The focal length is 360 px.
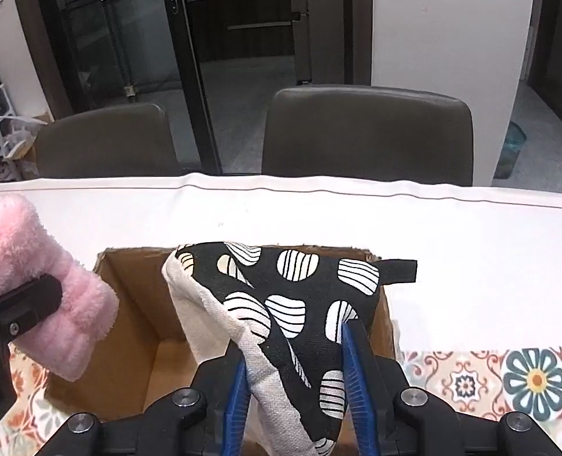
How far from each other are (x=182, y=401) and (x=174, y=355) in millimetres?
319

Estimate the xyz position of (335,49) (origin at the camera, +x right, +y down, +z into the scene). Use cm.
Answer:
(22.3, -75.5, 136.0)

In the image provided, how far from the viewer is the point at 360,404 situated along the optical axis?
8.1cm

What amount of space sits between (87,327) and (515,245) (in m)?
0.518

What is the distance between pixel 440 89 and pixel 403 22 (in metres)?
0.304

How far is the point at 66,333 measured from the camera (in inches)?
5.58

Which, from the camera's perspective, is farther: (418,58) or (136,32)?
(136,32)

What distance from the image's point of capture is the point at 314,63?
1.445 meters

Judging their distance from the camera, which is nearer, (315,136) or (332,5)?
(315,136)

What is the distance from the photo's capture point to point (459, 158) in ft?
1.840

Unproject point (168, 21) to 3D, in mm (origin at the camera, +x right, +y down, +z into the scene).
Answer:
(-471, -852, 1240)

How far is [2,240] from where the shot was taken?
113mm

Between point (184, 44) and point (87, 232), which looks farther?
point (184, 44)

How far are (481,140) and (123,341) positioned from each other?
4.874ft

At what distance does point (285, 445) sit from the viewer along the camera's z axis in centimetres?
10.6

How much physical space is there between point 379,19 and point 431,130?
2.464 feet

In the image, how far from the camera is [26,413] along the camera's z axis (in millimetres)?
317

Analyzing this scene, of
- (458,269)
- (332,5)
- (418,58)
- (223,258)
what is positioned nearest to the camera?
(223,258)

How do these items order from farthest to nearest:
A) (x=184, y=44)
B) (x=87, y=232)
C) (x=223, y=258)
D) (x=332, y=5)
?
(x=184, y=44) > (x=332, y=5) > (x=87, y=232) > (x=223, y=258)

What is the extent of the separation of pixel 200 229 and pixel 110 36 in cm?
137.5

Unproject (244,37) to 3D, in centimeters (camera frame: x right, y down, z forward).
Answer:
(-35.6, -179.7, 301.2)

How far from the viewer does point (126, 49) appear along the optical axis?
1.401 meters

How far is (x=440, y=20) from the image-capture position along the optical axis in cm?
100.2
